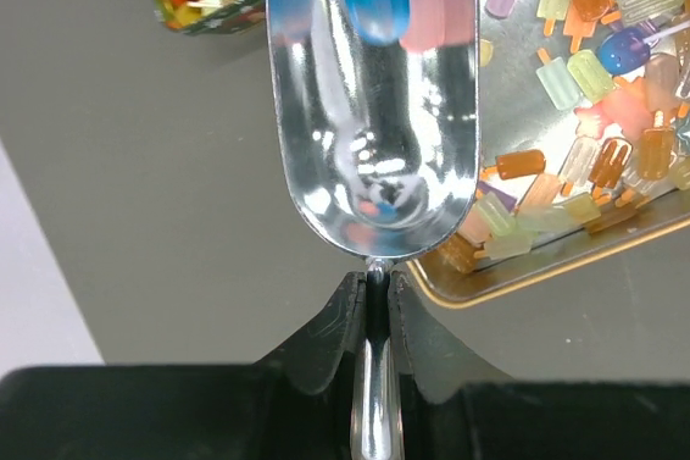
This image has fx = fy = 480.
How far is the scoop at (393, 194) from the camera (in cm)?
13.5
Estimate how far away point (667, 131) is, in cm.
24.0
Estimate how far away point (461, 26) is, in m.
0.122
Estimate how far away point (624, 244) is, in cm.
23.4
